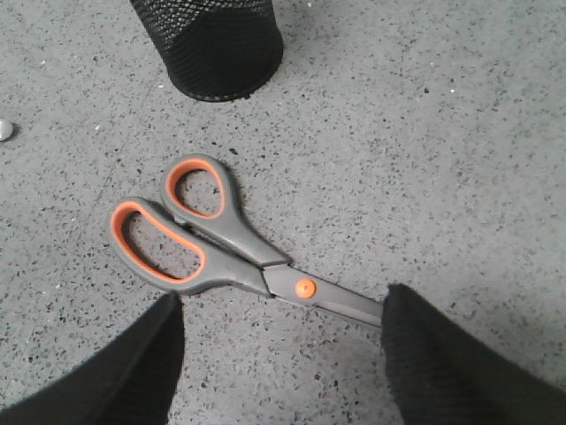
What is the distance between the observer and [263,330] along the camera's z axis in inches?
8.72

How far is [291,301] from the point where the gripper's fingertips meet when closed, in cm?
11.0

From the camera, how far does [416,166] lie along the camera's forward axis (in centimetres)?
24.9

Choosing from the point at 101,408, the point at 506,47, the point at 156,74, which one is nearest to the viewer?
the point at 101,408

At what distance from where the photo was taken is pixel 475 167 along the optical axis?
0.243 metres

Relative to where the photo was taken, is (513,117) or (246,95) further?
(246,95)

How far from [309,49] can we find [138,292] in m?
0.194

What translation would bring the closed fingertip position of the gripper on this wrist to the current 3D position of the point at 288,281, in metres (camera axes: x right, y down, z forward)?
(0.001, 0.008, 0.106)

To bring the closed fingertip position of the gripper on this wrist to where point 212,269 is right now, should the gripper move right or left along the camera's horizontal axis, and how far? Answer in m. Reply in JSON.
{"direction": "left", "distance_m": 0.039}

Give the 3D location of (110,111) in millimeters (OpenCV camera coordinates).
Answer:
(-121, -64, 301)

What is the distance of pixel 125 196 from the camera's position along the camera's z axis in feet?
0.882

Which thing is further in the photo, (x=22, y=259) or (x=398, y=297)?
(x=22, y=259)

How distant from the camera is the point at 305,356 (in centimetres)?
21.3

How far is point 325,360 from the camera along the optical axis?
211 mm

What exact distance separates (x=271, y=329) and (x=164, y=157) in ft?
0.428

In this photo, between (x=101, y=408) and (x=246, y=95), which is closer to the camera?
(x=101, y=408)

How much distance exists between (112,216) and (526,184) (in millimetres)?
229

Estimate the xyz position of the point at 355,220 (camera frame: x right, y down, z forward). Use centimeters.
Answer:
(3.9, 1.0, 24.0)

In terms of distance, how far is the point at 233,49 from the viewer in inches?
10.32

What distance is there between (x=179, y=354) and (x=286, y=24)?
26.9 cm

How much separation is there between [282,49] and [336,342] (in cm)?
19.8

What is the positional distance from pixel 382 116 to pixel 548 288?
0.424ft

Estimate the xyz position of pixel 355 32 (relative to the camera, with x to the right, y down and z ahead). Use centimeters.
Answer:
(4.8, -11.9, 30.2)

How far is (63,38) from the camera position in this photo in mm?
342

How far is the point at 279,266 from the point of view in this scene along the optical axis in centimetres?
22.9

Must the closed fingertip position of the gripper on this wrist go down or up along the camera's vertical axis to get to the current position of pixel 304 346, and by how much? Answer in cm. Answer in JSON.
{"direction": "down", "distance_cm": 3.9}

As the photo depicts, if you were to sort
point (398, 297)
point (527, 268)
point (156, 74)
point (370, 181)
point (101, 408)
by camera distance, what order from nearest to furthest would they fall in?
point (101, 408)
point (398, 297)
point (527, 268)
point (370, 181)
point (156, 74)
